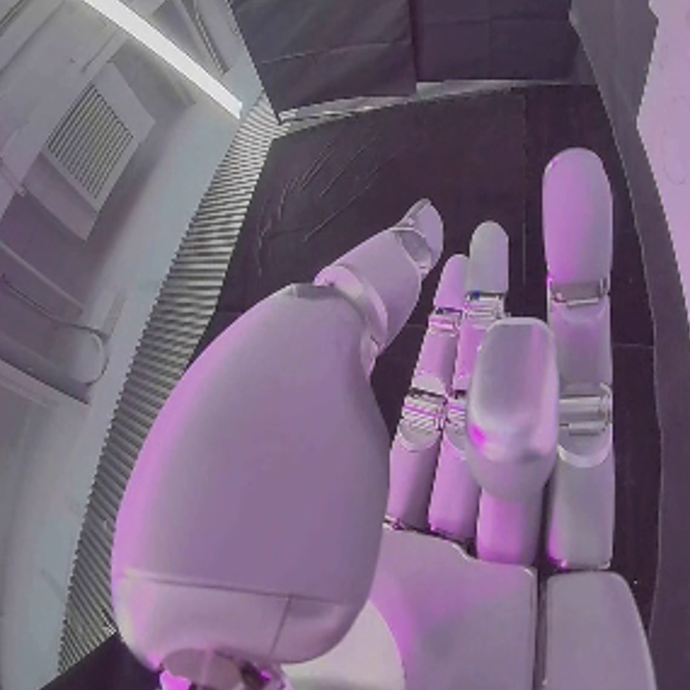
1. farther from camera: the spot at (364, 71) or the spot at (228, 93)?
The spot at (228, 93).
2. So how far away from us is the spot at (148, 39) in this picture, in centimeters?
113.9 cm.
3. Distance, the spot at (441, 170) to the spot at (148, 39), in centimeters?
144.3 cm.
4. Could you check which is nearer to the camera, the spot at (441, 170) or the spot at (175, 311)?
The spot at (441, 170).
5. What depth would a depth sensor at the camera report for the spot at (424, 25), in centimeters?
101.2 cm.
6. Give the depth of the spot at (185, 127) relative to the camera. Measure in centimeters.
198.8 cm.
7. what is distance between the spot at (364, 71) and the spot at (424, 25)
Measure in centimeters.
29.6 cm.
